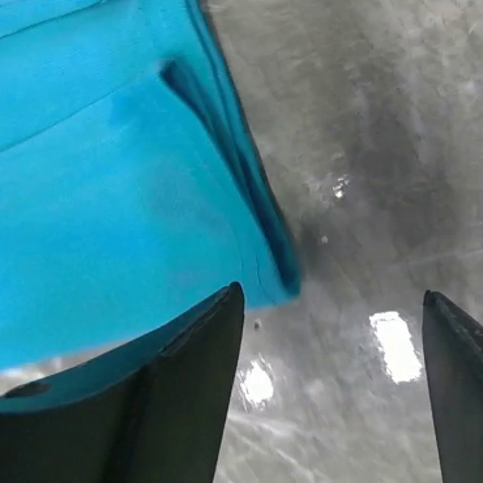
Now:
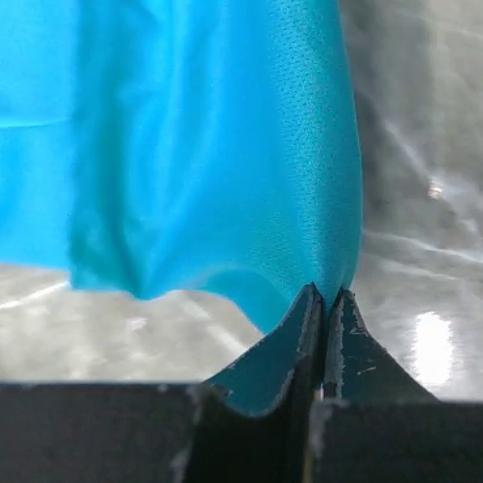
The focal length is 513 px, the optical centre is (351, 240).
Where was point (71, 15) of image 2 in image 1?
out of view
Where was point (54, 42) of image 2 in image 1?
out of view
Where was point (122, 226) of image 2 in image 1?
out of view
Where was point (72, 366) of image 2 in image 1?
out of view
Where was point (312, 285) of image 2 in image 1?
moved
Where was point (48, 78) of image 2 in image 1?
out of view
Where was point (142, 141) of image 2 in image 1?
out of view
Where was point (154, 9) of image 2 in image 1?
out of view
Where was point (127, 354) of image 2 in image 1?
out of view
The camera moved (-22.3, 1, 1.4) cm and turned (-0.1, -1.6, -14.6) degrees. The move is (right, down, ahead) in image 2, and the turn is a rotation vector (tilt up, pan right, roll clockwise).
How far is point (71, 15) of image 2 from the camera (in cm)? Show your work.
Match in image 1: out of view, so can't triangulate
Depth ≈ 24.1 cm
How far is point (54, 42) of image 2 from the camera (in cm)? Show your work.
Match in image 1: out of view, so can't triangulate
Depth ≈ 24.4 cm
